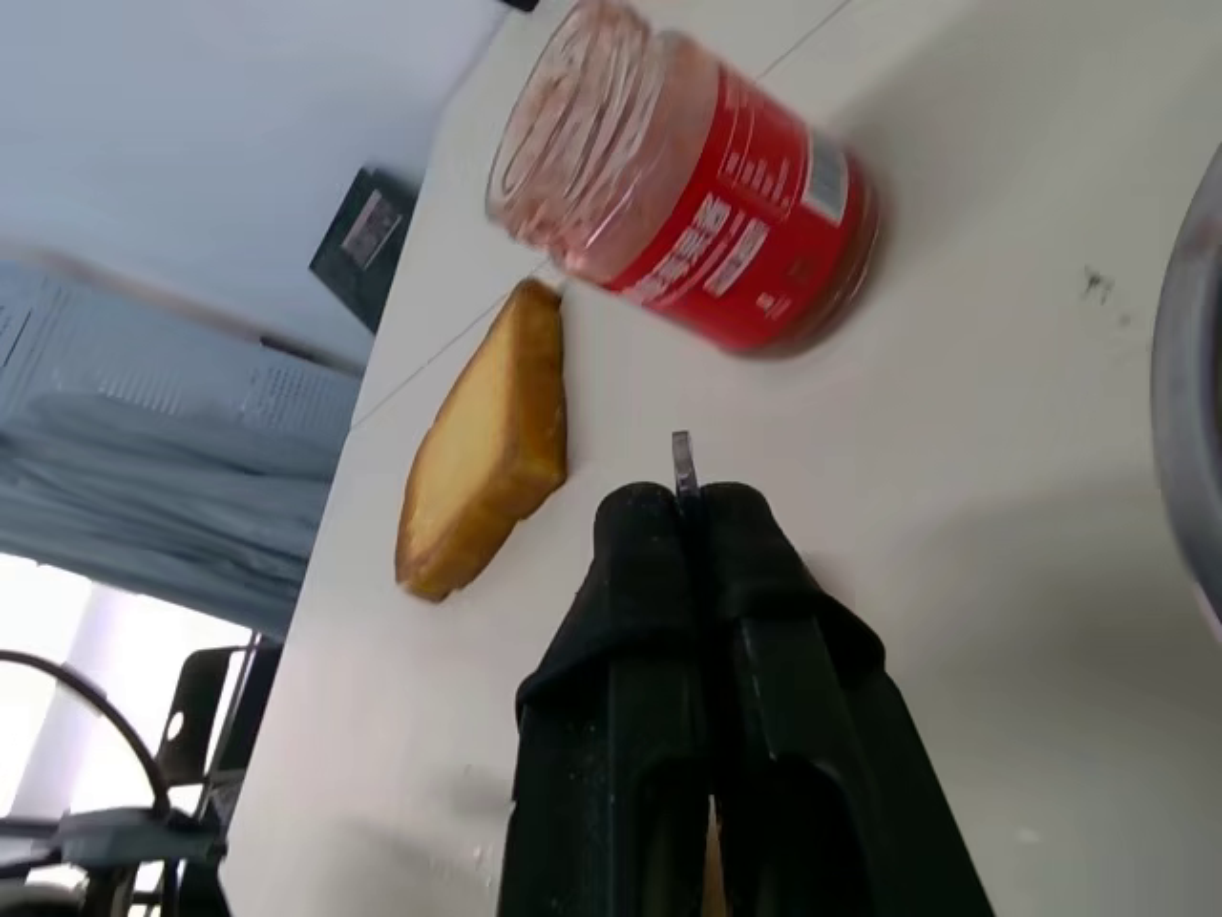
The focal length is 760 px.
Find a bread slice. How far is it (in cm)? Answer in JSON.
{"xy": [489, 463], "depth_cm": 29.3}
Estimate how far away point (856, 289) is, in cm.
18.0
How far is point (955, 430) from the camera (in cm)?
14.4
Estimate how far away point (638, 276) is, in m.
0.169
